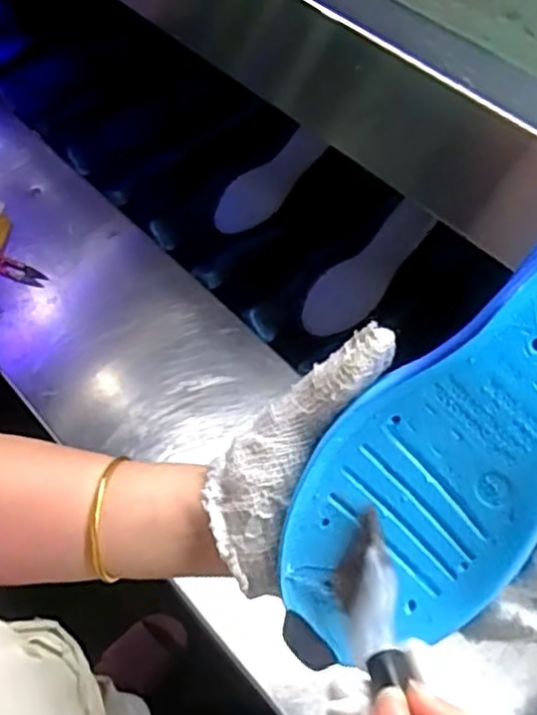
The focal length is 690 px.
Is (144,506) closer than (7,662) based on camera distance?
No

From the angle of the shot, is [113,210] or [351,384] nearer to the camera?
[351,384]

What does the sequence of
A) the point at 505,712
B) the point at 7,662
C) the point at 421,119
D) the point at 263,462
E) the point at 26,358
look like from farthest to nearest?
1. the point at 421,119
2. the point at 26,358
3. the point at 505,712
4. the point at 263,462
5. the point at 7,662

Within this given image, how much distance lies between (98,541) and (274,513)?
0.096 metres

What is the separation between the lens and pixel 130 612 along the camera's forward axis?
129.4 cm

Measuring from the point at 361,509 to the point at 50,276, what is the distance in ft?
2.029

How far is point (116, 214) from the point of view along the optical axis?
0.897 meters

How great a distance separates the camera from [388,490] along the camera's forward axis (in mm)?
307

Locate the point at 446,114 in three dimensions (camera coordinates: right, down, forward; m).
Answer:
(0.226, -0.311, 0.862)

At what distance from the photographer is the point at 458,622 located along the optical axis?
0.301m

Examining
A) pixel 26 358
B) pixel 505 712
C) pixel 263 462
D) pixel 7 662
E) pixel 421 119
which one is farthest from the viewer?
pixel 421 119

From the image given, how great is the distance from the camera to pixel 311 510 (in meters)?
0.316

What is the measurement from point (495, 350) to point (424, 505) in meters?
0.075

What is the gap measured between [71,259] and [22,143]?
0.220 m

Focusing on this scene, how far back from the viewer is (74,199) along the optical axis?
0.893m

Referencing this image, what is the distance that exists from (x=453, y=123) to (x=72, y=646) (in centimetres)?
75.5

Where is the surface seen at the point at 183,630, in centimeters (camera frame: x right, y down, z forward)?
(-15.3, 47.8, 126.7)

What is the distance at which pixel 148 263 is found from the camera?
0.842 metres

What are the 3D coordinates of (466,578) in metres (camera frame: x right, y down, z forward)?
(0.081, 0.089, 0.300)

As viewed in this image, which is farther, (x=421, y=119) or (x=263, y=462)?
(x=421, y=119)

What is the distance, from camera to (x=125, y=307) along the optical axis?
2.640 feet

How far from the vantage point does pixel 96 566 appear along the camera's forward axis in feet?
1.182
